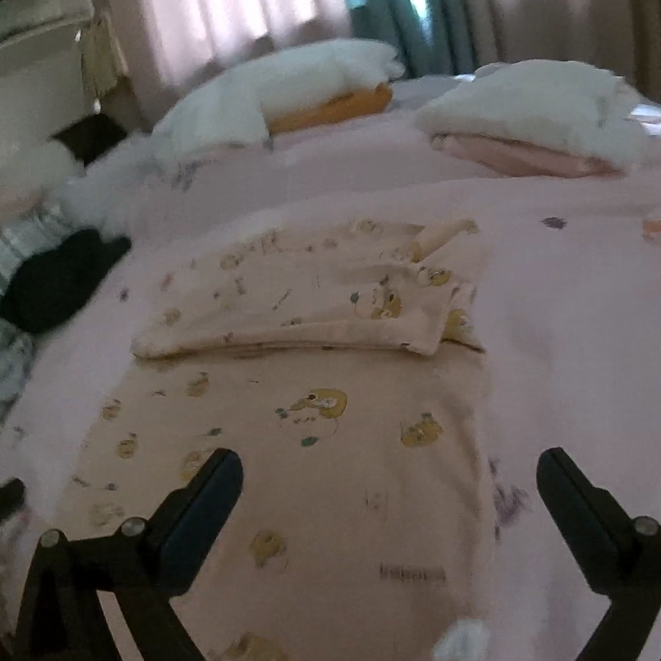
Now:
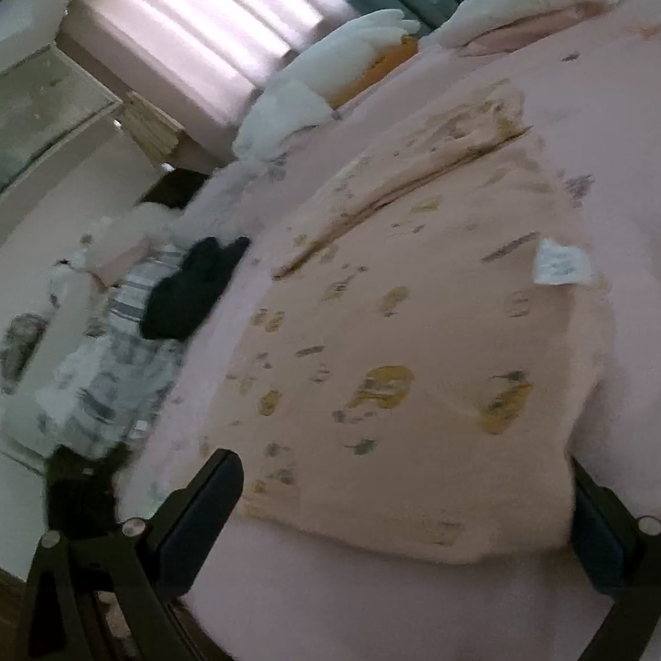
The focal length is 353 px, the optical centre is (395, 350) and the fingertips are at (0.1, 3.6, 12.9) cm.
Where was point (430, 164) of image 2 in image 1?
[346, 337]
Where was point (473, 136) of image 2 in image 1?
[410, 326]
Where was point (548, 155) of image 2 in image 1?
[490, 412]
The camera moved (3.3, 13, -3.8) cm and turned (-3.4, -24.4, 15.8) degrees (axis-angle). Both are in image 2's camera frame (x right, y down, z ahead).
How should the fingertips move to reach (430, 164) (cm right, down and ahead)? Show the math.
Same point in image 1: (346, 337)
Lens distortion: too large to triangulate
Estimated depth ≈ 27.4 cm
Right of the camera ≈ 3.1 cm
Down from the camera ≈ -16.0 cm
From the fingertips = (right, down, depth) - fingertips = (3.1, -16.0, 27.4) - (0.1, 3.6, 12.9) = (3.0, -19.6, 14.5) cm
If I closed now, would that point be between the fingertips? no
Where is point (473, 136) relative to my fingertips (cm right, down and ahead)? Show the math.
Same point in image 1: (410, 326)
Lens distortion: too large to triangulate
Estimated depth ≈ 25.1 cm
Right of the camera ≈ 6.6 cm
Down from the camera ≈ -17.9 cm
From the fingertips = (right, down, depth) - fingertips = (6.6, -17.9, 25.1) - (0.1, 3.6, 12.9) = (6.5, -21.5, 12.2) cm
If I closed now, would that point be between the fingertips? no
